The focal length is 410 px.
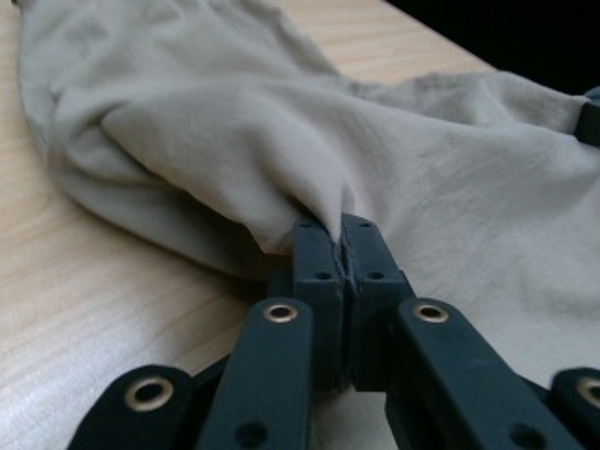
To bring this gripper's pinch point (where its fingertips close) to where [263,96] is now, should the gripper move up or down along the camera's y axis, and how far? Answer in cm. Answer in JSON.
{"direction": "up", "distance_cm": 5.9}

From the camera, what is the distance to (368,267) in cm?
8.5

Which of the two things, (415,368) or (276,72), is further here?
(276,72)

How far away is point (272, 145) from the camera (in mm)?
135

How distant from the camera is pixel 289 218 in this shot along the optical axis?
131mm

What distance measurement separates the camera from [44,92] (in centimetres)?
23.5

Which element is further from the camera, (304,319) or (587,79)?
(587,79)

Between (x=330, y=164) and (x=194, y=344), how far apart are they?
0.319 feet

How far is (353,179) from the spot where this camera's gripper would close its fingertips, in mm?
60

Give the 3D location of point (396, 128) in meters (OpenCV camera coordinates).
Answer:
(0.041, -0.041, 0.173)

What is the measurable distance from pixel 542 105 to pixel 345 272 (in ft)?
0.606

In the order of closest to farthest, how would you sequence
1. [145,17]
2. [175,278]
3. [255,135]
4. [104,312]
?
[255,135]
[104,312]
[175,278]
[145,17]

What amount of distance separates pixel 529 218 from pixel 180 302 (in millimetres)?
171

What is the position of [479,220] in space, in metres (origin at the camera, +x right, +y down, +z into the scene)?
(0.082, -0.002, 0.187)

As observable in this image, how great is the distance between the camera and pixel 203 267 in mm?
200

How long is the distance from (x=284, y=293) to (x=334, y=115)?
0.102 metres

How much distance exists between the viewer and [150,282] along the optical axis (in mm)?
187

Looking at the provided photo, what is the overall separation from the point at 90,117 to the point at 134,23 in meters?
0.126

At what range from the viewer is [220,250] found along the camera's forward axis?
0.646ft

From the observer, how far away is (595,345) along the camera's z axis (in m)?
0.188

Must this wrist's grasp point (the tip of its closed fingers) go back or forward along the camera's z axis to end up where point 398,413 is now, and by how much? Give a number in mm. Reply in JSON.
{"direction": "back", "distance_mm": 38}

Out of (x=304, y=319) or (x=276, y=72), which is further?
(x=276, y=72)

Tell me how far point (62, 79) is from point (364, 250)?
9.14 inches

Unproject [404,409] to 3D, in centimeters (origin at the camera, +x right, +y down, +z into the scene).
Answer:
(1.9, 3.4, 7.5)

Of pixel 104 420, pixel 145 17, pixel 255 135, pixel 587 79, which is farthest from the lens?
pixel 587 79

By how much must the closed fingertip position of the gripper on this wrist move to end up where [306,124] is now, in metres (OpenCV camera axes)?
(-0.004, -0.048, 0.050)

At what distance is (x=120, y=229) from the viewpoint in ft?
0.664
